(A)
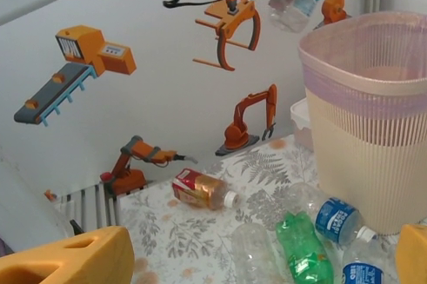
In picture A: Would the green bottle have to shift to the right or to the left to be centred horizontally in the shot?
Left.

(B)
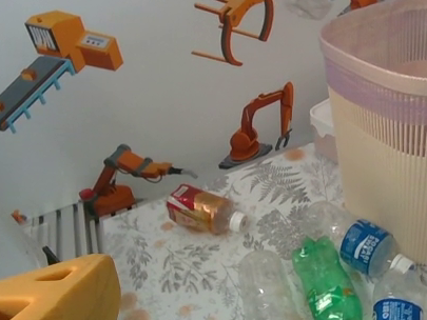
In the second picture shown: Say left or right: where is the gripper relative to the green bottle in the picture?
Left.

